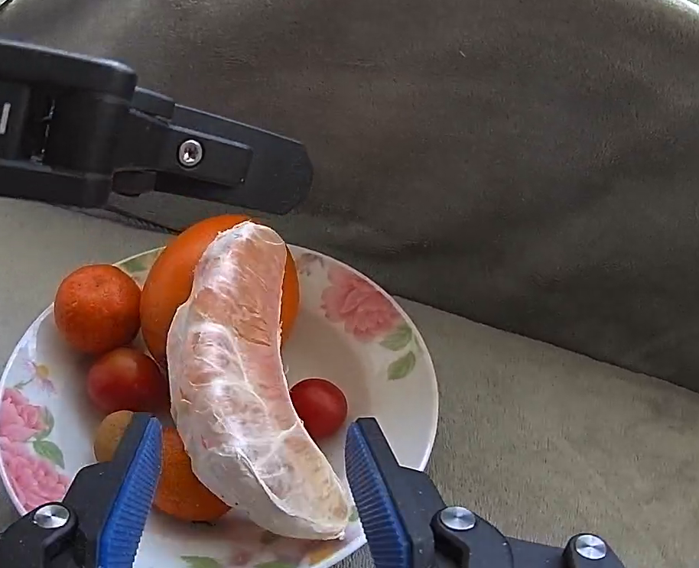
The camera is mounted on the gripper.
Let me know the depth of the plate at (400, 391). Roughly is fine.
=> Somewhere near 19 cm.
Let me know the depth of the pomelo segment at (247, 391). Roughly is fine.
=> Somewhere near 13 cm.
Let me know the depth of the large orange at (178, 277). Roughly is fine.
=> Somewhere near 17 cm.
Let me know the depth of the surface at (348, 187). Roughly is fine.
=> Somewhere near 24 cm.
Let me know the depth of the red cherry tomato at (125, 380). Roughly is fine.
=> Somewhere near 17 cm.
